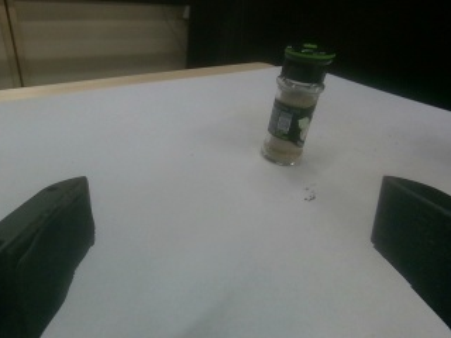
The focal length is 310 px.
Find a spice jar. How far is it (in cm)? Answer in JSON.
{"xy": [299, 80], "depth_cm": 26.2}
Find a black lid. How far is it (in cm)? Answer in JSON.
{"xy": [307, 59], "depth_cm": 25.3}
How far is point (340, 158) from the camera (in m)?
0.34
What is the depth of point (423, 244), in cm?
7.0
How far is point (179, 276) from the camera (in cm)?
18.0
